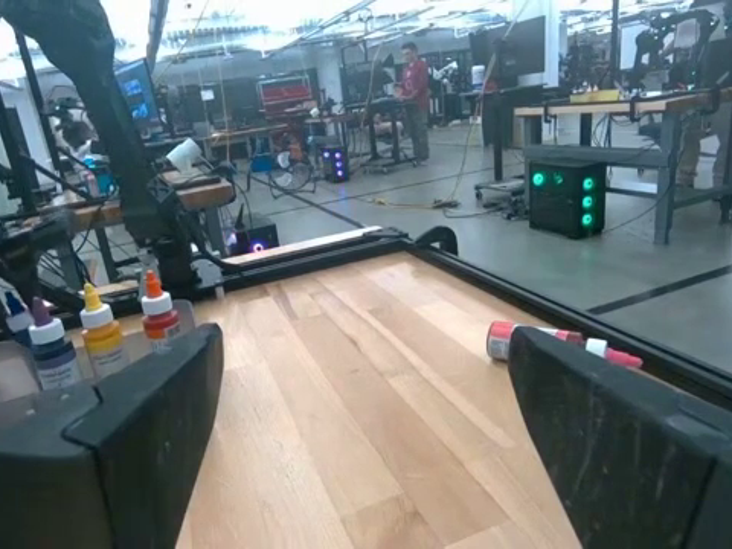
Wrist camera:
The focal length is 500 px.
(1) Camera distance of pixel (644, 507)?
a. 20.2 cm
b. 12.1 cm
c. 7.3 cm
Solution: c. 7.3 cm
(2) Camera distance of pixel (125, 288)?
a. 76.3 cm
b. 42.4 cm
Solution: a. 76.3 cm
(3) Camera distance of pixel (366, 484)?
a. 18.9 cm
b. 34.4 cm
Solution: b. 34.4 cm
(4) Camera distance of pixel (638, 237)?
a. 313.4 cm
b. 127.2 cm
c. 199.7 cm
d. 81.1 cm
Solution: a. 313.4 cm
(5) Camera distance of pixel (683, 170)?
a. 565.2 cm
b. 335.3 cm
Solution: b. 335.3 cm
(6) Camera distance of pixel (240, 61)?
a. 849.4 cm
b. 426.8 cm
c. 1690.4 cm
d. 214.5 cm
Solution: b. 426.8 cm
